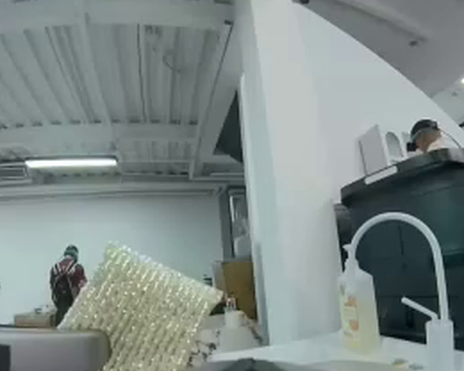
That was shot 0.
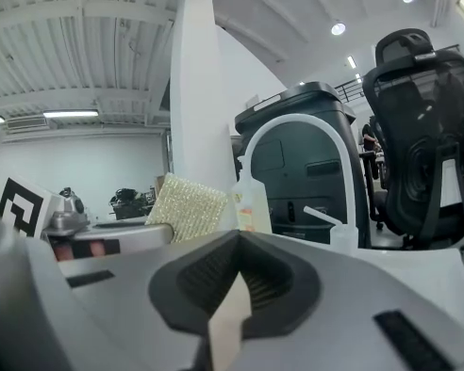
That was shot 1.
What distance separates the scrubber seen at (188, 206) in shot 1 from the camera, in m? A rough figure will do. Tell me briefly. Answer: Close to 0.2 m.
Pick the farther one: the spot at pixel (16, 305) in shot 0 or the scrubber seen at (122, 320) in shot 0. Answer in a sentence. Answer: The farther one is the spot at pixel (16, 305) in shot 0.
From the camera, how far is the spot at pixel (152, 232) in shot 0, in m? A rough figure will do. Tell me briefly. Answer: Around 3.7 m.
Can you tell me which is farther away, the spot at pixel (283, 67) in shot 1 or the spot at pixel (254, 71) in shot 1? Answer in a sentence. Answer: The spot at pixel (283, 67) in shot 1 is the farther one.
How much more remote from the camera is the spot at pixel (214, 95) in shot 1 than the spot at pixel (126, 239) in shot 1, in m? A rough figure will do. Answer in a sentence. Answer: My estimate is 0.5 m.
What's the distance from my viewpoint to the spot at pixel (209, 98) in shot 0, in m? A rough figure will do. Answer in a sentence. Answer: I'd say 2.5 m.
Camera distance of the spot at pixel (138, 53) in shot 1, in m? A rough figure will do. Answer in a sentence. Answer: It's 1.2 m away.
